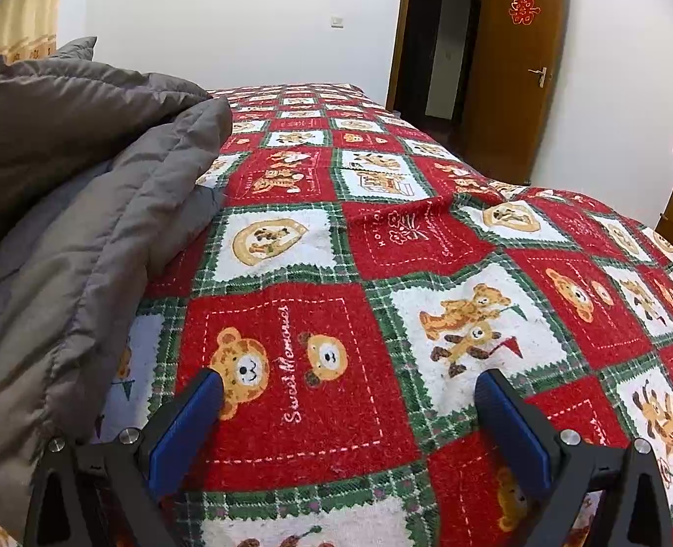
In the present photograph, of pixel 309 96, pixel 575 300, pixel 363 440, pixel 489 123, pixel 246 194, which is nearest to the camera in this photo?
pixel 363 440

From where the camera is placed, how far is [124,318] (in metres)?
0.110

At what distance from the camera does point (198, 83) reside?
68.58 inches

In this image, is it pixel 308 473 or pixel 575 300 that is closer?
pixel 308 473

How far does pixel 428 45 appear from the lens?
282.5cm

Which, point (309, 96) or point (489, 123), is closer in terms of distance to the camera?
point (309, 96)

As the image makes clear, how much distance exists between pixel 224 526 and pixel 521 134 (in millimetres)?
2346

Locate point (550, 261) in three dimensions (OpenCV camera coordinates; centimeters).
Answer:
(14.4, -0.9, 16.8)

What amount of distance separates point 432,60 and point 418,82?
38.4 centimetres

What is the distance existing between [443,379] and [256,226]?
156mm

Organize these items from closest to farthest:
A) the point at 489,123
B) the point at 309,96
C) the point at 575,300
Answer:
1. the point at 575,300
2. the point at 309,96
3. the point at 489,123

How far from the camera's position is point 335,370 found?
0.125 metres

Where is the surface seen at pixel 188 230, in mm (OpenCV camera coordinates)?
(-94, -28, 175)

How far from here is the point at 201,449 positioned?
0.305ft

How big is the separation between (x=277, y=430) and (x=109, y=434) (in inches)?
3.00

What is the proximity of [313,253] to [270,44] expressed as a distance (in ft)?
7.335

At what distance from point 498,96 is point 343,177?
2.362 meters

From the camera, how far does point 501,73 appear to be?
1693 mm

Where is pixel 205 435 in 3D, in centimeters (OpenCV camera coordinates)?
(-4.6, 5.6, 8.8)

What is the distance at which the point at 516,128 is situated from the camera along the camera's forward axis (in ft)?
5.619

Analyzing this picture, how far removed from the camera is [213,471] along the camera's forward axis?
0.287 ft

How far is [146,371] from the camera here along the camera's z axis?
4.49 inches

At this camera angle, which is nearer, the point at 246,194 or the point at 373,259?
the point at 373,259
